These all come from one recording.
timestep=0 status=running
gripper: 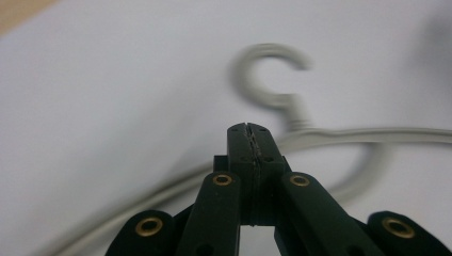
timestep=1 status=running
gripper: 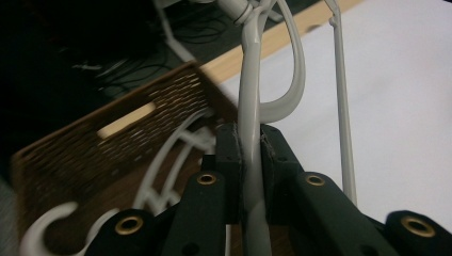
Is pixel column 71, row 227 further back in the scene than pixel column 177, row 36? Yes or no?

no

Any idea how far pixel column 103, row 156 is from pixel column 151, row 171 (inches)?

3.0 inches

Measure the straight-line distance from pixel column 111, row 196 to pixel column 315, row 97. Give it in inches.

roughly 15.2 inches

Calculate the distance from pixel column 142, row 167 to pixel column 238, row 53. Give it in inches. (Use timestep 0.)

Estimated: 4.9 inches.

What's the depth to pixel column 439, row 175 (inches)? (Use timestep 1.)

Somewhere near 12.6 inches.

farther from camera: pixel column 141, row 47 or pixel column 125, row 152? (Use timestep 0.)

Looks like pixel column 141, row 47.

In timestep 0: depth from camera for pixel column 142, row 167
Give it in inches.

It's about 6.2 inches away.

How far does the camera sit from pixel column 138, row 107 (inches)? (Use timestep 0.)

7.0 inches or so.

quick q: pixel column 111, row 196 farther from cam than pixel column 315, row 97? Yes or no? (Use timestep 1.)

no

